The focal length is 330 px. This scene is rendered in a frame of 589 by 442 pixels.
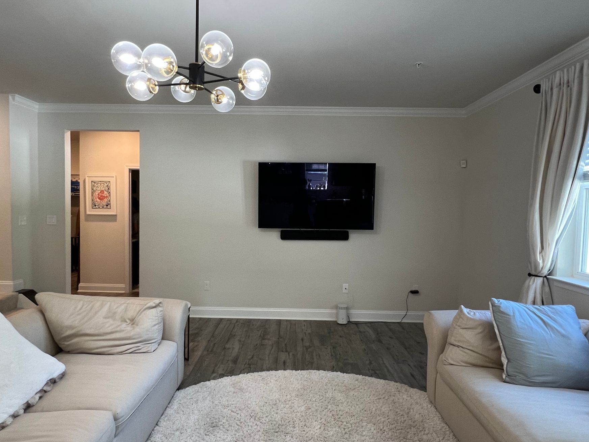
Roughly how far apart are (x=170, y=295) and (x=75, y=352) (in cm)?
219

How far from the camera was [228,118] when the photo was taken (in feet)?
14.0

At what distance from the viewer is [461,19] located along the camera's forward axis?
2254 millimetres

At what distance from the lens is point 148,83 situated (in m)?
1.89

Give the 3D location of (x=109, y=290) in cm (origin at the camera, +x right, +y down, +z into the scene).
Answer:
(-304, 113, 542)

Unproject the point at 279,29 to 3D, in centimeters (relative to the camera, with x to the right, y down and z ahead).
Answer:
(-11, -136, 239)

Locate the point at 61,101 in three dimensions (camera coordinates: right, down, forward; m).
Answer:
(-2.90, -1.48, 4.10)

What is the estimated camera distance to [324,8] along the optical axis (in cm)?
213

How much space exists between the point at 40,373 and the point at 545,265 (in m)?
3.43

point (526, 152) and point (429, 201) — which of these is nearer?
point (526, 152)

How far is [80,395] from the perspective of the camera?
5.39ft

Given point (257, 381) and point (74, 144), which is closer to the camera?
point (257, 381)

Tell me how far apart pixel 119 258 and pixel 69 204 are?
1.33m

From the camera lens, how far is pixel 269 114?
425cm

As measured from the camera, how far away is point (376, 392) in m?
2.60

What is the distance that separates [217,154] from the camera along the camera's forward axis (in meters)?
4.26

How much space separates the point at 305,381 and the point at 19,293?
12.2ft

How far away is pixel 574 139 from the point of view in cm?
246

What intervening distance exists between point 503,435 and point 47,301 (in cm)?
270

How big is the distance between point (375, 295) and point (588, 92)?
113 inches

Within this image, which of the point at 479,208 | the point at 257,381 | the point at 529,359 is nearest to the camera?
the point at 529,359

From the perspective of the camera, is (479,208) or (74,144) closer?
(479,208)

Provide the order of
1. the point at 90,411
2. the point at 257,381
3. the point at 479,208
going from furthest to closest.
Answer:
the point at 479,208, the point at 257,381, the point at 90,411
